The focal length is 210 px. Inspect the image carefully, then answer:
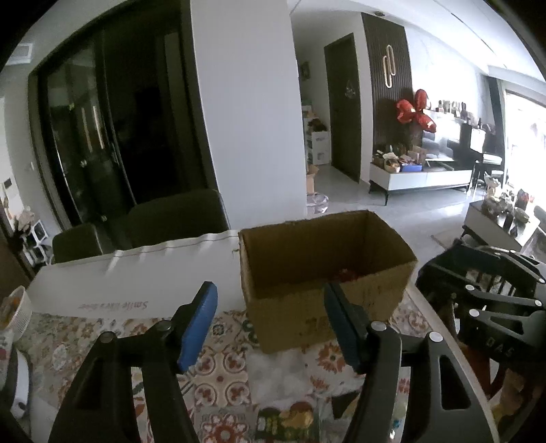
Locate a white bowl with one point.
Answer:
(14, 307)

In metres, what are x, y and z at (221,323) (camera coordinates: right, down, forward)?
(-0.092, 0.171, 0.357)

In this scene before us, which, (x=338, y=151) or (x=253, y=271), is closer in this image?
(x=253, y=271)

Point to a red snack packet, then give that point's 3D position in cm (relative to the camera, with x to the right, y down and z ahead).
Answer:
(345, 273), at (14.4, 8.0, 38.2)

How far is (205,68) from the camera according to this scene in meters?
0.888

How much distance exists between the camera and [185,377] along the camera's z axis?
0.865 feet

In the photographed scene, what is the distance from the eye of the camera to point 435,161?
7.022ft

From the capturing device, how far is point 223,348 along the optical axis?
0.313 metres

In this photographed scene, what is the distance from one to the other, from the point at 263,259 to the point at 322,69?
359.2cm

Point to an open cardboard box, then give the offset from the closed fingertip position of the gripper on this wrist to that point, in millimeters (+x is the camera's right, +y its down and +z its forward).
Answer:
(324, 245), offset (97, -9, 237)

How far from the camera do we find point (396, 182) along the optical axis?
6.261 ft

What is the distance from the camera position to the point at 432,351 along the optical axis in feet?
0.175

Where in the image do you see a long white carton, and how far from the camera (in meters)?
(137, 283), 0.461 meters

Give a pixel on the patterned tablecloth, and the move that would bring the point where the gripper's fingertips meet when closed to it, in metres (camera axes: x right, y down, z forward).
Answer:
[232, 361], offset (-0.062, 0.177, 0.160)

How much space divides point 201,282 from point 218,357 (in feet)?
0.639

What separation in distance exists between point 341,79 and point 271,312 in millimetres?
3161

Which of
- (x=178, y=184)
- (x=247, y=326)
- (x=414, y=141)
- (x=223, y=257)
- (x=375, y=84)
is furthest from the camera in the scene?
(x=414, y=141)

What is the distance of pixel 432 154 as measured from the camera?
210.1 centimetres

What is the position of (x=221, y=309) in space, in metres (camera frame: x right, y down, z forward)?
(-0.097, 0.153, 0.385)

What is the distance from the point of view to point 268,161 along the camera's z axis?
4.230 feet

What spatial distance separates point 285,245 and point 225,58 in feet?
3.863

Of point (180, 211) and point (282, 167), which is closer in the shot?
point (180, 211)
